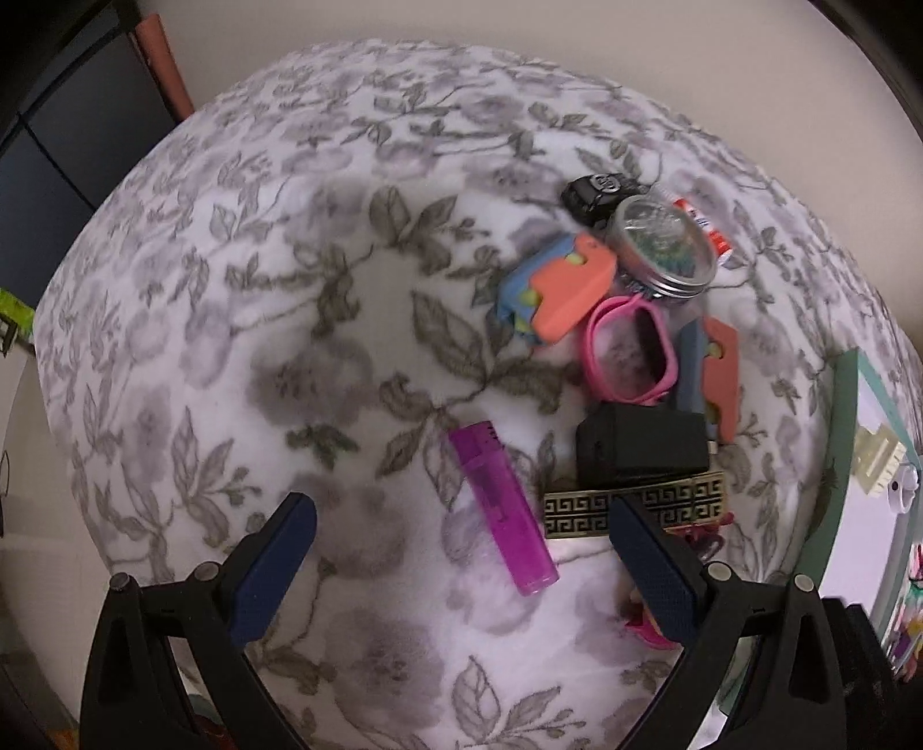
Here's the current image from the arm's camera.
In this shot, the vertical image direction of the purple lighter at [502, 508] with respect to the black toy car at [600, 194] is down.
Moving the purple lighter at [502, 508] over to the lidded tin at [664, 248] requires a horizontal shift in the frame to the right.
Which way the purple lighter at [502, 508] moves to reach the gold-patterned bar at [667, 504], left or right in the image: right.
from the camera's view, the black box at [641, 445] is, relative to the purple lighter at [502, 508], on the right.
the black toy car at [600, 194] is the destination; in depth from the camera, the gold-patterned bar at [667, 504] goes farther
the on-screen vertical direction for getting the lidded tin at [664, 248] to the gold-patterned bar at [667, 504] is down
